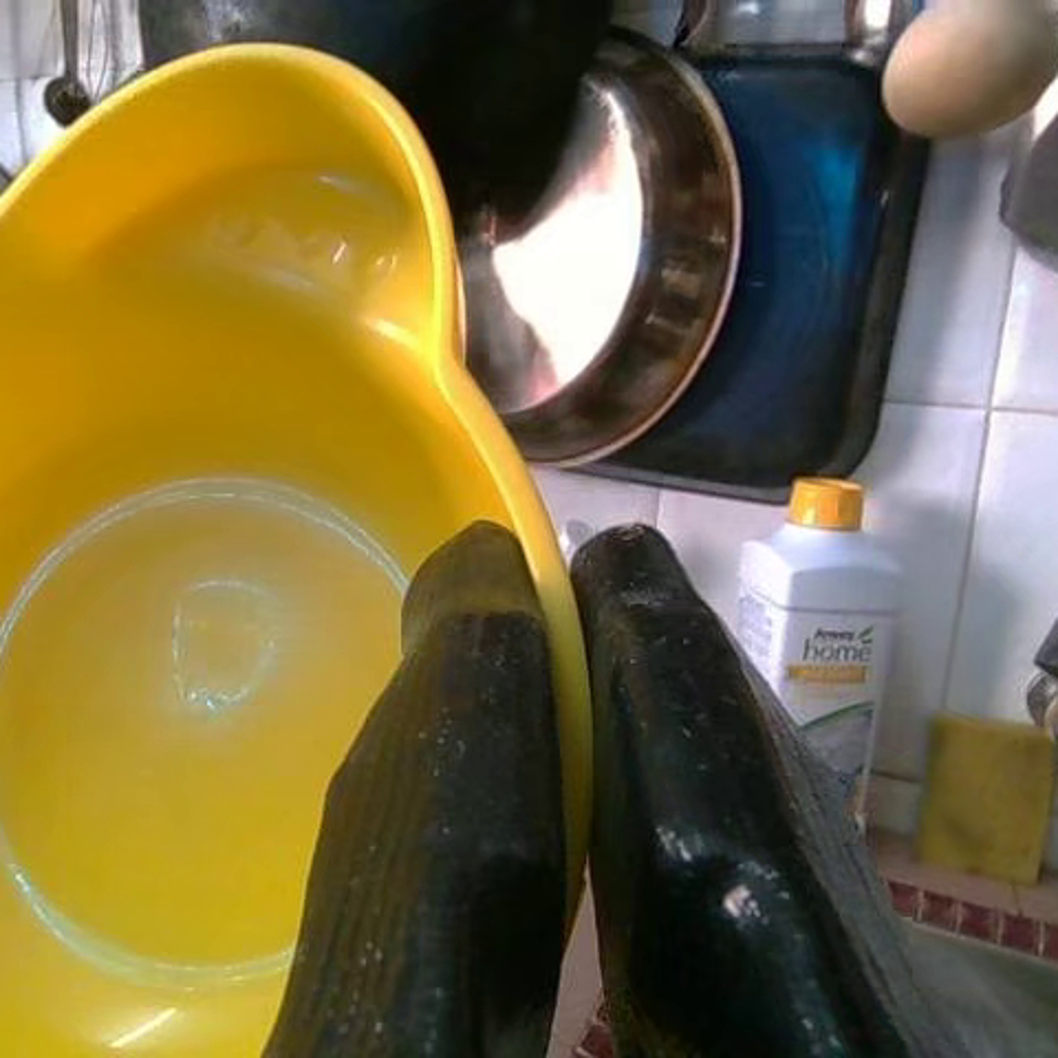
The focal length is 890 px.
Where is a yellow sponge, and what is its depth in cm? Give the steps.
Pixel: (990, 770)
Edges: (977, 873), (997, 722)
Size in pixels = √((997 − 977)² + (873 − 722)²) = 152 px
Real size ≈ 9.3 cm
Depth = focal length × real size / size in pixels = 890 × 9.3 / 152 = 54.5 cm
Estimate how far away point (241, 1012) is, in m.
0.129
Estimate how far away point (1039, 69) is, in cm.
44.3
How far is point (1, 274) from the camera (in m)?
0.120
